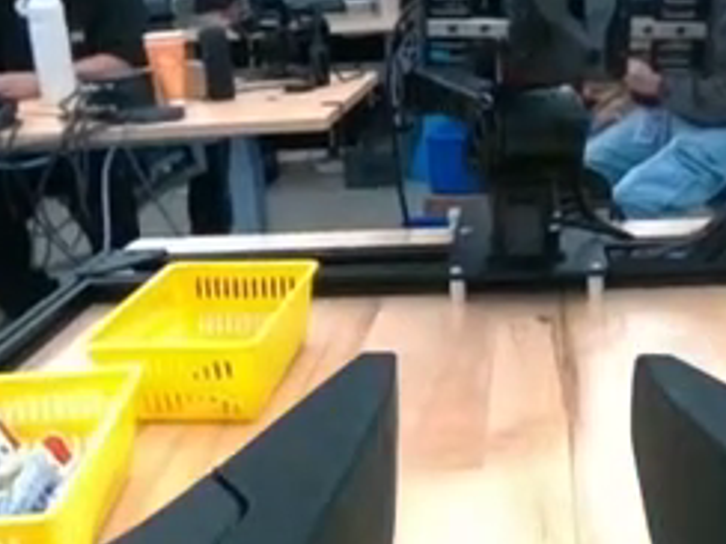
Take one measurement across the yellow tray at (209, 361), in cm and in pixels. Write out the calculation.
Real size ≈ 13.5 cm
Opposite edges: (87, 340), (302, 340)
Size in pixels = 302 − 87 = 215 px
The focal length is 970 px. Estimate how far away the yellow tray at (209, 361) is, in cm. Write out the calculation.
Depth = focal length × real size ÷ size in pixels = 970 × 13.5 ÷ 215 = 60.9 cm
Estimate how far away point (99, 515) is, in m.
0.468
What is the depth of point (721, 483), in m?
0.080
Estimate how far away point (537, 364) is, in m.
0.635
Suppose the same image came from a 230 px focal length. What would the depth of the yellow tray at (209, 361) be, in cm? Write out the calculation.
Depth = focal length × real size ÷ size in pixels = 230 × 13.5 ÷ 215 = 14.4 cm
